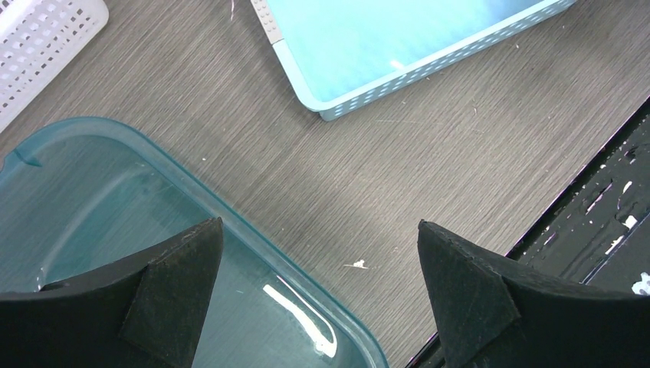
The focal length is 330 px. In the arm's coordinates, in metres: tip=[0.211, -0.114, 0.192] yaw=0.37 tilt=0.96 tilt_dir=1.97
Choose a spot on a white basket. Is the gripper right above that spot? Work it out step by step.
White basket: at (48, 27)
Where the gripper would land: (332, 219)
Offset right in the picture ≈ -0.240 m
Offset up in the picture ≈ 0.166 m
Picture right, in the arm's axes = (cos(yaw), sin(yaw)) = (cos(0.37), sin(0.37)) = (0.932, 0.362)
Picture up, in the arm's axes = (-sin(yaw), cos(yaw)) = (-0.362, 0.932)
Move = offset right × picture right + offset up × picture up = -0.240 × (0.932, 0.362) + 0.166 × (-0.362, 0.932) = (-0.284, 0.068) m
Target = tip + move = (0.211, -0.114) + (-0.284, 0.068) = (-0.073, -0.046) m
Distance to move = √((-0.284)² + 0.068²) = 0.292 m
Lined up (within 0.02 m)? 0.292 ≥ 0.02, so no
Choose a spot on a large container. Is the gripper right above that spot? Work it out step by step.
Large container: at (100, 195)
Where the gripper would land: (332, 219)
Offset right in the picture ≈ -0.238 m
Offset up in the picture ≈ 0.025 m
Picture right, in the arm's axes = (cos(yaw), sin(yaw)) = (cos(0.37), sin(0.37)) = (0.932, 0.362)
Picture up, in the arm's axes = (-sin(yaw), cos(yaw)) = (-0.362, 0.932)
Move = offset right × picture right + offset up × picture up = -0.238 × (0.932, 0.362) + 0.025 × (-0.362, 0.932) = (-0.231, -0.063) m
Target = tip + move = (0.211, -0.114) + (-0.231, -0.063) = (-0.020, -0.177) m
Distance to move = √((-0.231)² + (-0.063)²) = 0.239 m
Lined up (within 0.02 m)? 0.239 ≥ 0.02, so no
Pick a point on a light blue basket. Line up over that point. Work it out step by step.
Light blue basket: at (357, 47)
Where the gripper would land: (332, 219)
Offset right in the picture ≈ 0.027 m
Offset up in the picture ≈ 0.173 m
Picture right, in the arm's axes = (cos(yaw), sin(yaw)) = (cos(0.37), sin(0.37)) = (0.932, 0.362)
Picture up, in the arm's axes = (-sin(yaw), cos(yaw)) = (-0.362, 0.932)
Move = offset right × picture right + offset up × picture up = 0.027 × (0.932, 0.362) + 0.173 × (-0.362, 0.932) = (-0.037, 0.171) m
Target = tip + move = (0.211, -0.114) + (-0.037, 0.171) = (0.174, 0.057) m
Distance to move = √((-0.037)² + 0.171²) = 0.175 m
Lined up already (within 0.02 m)? 0.175 ≥ 0.02, so no
